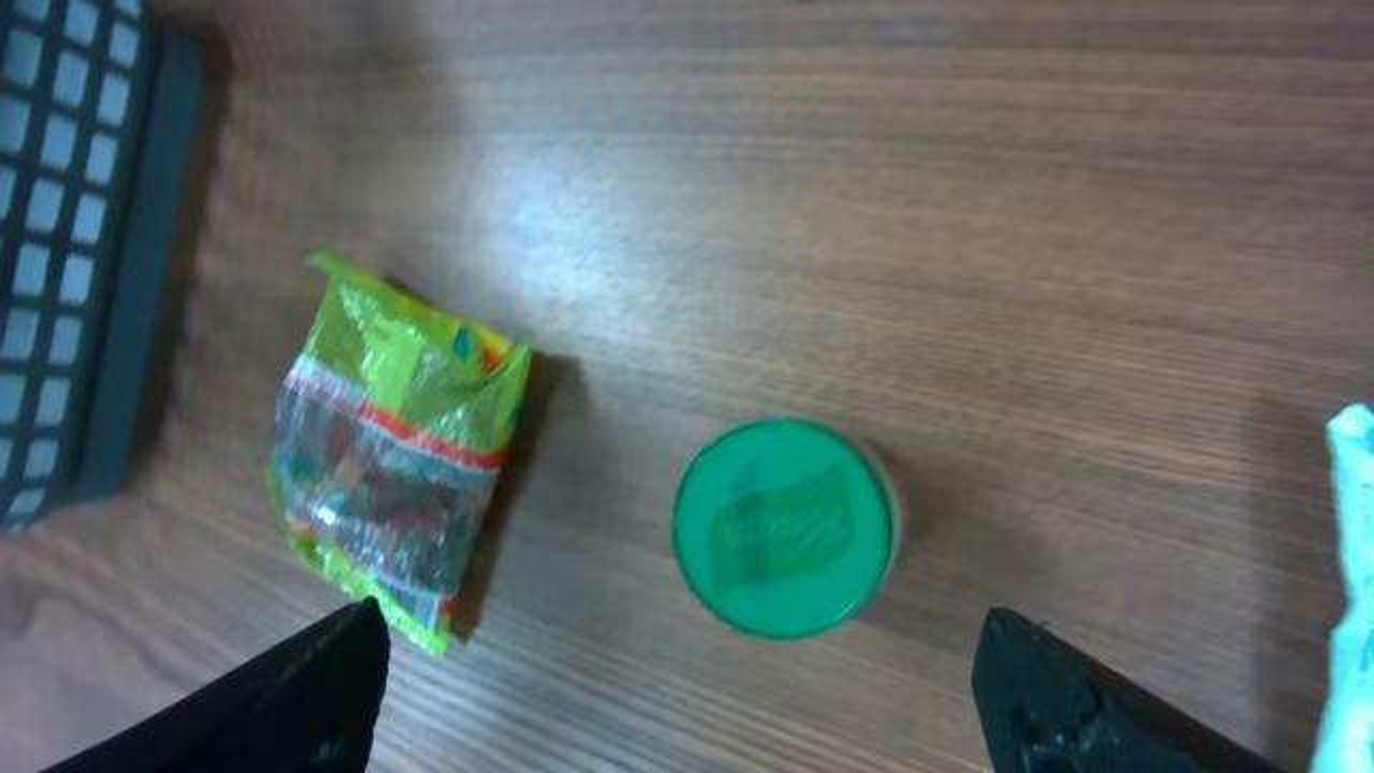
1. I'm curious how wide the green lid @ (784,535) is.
6.5 cm wide.
